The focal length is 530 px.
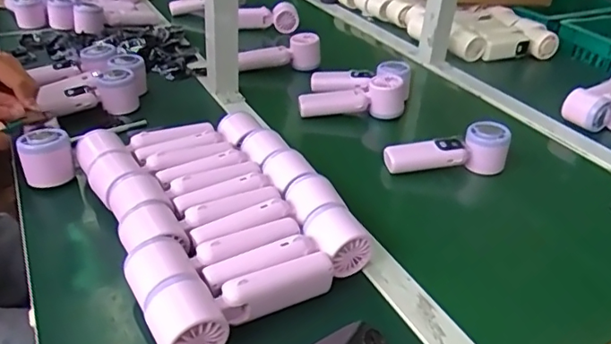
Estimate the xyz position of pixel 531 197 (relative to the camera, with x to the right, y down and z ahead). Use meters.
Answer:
(0.323, 0.036, 0.760)

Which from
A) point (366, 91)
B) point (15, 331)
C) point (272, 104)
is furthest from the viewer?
point (272, 104)

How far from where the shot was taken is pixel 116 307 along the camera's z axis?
0.486m

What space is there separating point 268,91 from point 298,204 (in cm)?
48.7

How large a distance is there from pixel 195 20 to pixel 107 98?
0.485 metres

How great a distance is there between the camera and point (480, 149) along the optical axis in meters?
0.711

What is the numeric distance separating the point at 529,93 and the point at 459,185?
507mm

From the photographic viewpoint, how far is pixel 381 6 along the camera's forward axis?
4.105ft

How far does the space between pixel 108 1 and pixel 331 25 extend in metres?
0.592

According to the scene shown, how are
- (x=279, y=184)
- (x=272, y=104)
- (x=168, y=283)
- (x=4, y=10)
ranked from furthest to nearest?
(x=4, y=10), (x=272, y=104), (x=279, y=184), (x=168, y=283)

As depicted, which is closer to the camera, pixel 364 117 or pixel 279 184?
pixel 279 184

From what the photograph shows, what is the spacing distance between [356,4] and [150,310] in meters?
1.066

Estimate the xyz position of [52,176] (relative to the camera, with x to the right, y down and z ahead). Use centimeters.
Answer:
(-30.1, 0.6, 63.3)

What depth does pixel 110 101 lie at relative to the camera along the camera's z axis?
79.8cm

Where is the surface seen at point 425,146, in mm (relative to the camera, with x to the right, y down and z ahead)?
(162, -35, 722)

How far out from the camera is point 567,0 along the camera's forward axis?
1643 mm

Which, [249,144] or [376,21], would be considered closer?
[249,144]

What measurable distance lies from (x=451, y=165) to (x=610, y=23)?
2.733 feet

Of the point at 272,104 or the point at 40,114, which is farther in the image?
the point at 272,104

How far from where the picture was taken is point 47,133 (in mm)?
642

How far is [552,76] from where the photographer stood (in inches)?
44.77

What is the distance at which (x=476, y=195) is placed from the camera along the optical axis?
29.85 inches

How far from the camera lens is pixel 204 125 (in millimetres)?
686
